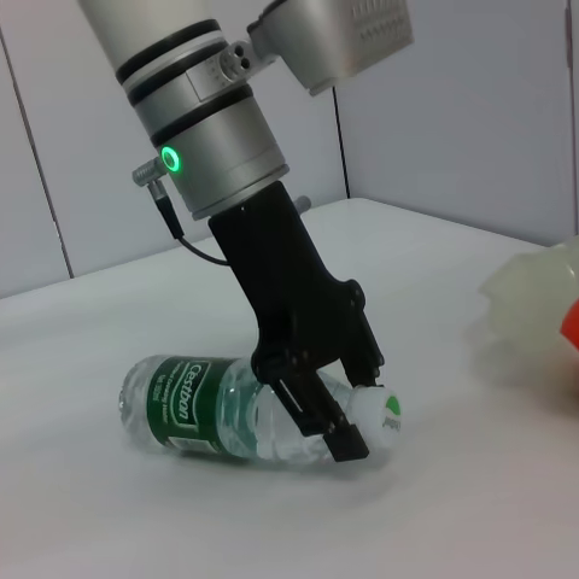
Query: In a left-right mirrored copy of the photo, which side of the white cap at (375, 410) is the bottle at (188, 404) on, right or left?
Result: right
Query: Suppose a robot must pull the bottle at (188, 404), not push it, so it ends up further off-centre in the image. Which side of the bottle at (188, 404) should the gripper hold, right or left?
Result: left
